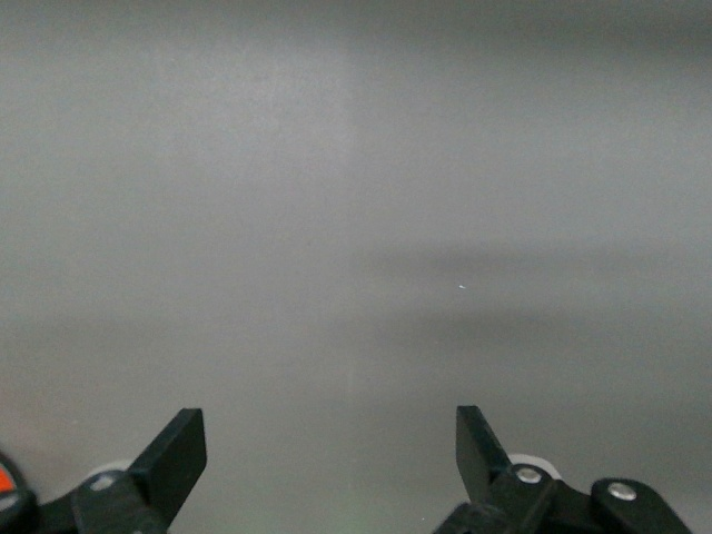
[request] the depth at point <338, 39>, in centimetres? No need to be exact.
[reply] 46 cm
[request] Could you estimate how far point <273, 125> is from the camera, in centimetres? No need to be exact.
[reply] 48 cm
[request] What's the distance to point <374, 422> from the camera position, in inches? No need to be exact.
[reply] 23 in
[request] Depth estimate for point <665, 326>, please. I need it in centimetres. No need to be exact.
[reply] 54 cm
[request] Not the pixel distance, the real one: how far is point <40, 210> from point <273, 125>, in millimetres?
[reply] 300 mm
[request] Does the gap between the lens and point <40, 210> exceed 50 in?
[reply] No
